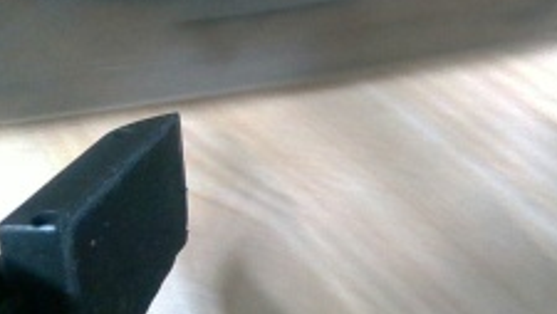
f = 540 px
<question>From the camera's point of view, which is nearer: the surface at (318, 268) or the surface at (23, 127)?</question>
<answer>the surface at (318, 268)</answer>
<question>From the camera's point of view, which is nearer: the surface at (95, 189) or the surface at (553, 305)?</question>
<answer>the surface at (95, 189)</answer>
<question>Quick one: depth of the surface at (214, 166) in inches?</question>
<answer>5.1 inches</answer>
